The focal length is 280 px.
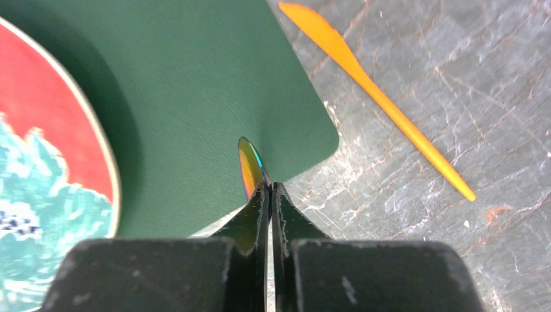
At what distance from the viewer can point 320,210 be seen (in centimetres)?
21.1

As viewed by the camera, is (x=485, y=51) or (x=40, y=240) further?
(x=40, y=240)

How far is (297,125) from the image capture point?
0.634 feet

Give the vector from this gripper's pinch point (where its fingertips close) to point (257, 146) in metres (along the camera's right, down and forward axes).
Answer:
(-0.010, -0.024, 0.048)

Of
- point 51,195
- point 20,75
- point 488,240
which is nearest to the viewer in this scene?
point 20,75

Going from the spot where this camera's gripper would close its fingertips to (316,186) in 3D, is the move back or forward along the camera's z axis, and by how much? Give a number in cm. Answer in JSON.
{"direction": "forward", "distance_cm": 5.6}

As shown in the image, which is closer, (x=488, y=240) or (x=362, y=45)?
(x=362, y=45)

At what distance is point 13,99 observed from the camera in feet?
0.58

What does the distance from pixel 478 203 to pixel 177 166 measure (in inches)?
8.86

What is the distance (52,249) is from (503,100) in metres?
0.34

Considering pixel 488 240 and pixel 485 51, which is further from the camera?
pixel 488 240

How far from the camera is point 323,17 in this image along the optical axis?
176 millimetres

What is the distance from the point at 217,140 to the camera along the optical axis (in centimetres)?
19.6

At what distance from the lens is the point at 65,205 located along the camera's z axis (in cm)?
19.7

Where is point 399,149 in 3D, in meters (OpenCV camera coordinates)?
(0.089, -0.006, 0.198)

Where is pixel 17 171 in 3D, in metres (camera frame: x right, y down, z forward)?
(-0.176, 0.010, 0.191)

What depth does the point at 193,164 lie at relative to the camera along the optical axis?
0.20 metres

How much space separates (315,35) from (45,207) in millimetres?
221

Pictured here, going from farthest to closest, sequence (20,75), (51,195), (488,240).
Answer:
1. (488,240)
2. (51,195)
3. (20,75)

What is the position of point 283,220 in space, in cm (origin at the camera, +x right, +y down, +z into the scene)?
(0.3, 2.1, 9.2)

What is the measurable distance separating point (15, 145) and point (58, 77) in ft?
0.22

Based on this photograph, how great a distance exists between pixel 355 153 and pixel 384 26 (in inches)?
3.31

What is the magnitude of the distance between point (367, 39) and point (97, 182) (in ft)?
0.66

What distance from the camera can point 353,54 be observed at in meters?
0.18

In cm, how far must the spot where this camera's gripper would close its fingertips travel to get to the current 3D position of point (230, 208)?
7.2

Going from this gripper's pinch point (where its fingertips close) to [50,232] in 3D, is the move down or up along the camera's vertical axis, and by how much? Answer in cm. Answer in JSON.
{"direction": "down", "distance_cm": 3.8}

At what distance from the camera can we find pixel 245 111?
19.1 centimetres
